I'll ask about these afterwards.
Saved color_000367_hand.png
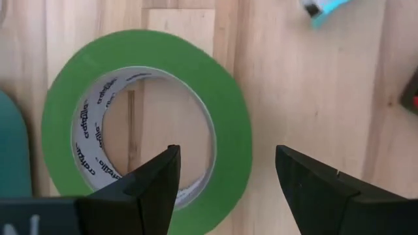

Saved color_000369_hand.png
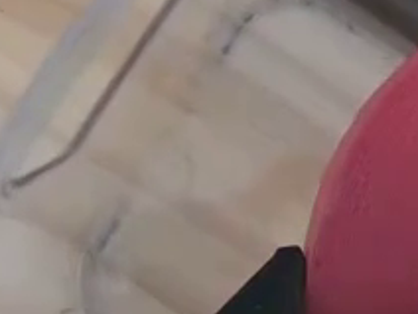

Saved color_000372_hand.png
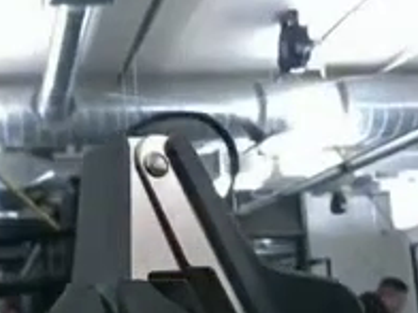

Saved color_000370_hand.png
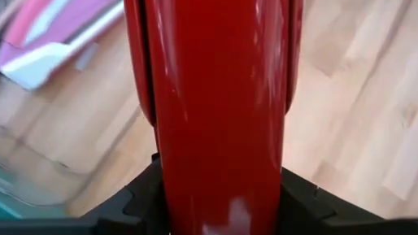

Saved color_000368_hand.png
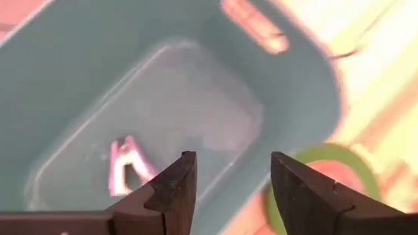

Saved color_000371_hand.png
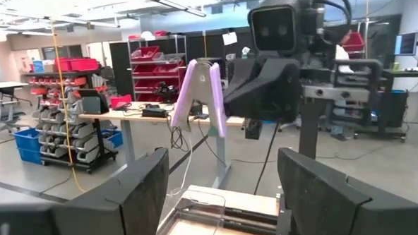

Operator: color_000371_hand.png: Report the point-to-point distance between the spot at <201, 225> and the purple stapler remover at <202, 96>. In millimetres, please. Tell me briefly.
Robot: roughly 625 millimeters
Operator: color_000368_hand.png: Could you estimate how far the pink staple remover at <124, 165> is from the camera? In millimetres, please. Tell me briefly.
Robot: Maybe 239 millimeters.
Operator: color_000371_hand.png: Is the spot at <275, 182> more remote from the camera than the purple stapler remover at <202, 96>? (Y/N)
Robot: Y
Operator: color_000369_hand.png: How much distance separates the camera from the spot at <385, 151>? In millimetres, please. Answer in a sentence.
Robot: Its depth is about 83 millimeters.
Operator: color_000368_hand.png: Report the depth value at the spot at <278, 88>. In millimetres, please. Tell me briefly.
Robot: Roughly 223 millimeters.
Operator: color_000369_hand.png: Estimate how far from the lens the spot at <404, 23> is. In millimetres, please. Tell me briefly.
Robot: Close to 233 millimeters.
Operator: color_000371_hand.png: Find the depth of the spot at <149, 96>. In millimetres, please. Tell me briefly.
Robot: Roughly 5351 millimeters.
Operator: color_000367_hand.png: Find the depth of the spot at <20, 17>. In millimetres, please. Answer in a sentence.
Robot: That's 141 millimeters.
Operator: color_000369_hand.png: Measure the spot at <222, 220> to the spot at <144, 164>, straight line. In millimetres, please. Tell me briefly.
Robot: Around 33 millimeters, point to point.
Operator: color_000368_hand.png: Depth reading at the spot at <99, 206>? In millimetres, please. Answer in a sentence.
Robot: I'd estimate 244 millimeters.
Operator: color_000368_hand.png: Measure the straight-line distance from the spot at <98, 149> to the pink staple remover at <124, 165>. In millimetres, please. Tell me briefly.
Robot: Somewhere around 36 millimeters.
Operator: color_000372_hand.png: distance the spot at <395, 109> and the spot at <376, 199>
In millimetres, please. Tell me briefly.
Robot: About 1024 millimeters.
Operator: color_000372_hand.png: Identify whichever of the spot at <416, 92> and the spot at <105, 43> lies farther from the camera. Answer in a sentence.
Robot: I'd go with the spot at <416, 92>.
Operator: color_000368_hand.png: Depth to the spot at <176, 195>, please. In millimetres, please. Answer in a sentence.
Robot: That's 69 millimeters.
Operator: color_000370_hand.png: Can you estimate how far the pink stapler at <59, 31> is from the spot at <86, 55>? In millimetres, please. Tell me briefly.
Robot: roughly 46 millimeters
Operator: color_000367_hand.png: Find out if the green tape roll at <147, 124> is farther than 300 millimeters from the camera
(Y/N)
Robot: N
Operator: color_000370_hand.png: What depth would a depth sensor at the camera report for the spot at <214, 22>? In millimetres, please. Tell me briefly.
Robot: Somewhere near 58 millimeters.
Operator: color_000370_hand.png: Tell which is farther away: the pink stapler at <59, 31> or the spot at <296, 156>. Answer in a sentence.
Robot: The spot at <296, 156> is deeper.
